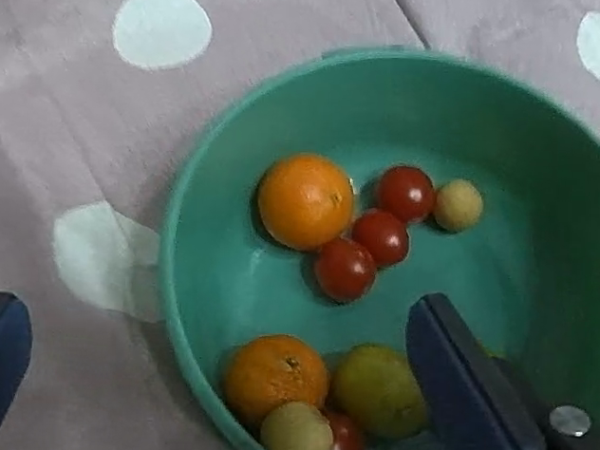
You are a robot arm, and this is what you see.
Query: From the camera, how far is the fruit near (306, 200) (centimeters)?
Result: 26.1
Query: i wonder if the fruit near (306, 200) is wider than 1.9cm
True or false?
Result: true
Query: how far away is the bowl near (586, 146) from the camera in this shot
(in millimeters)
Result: 231
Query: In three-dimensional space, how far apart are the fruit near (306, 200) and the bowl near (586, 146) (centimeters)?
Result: 13.5
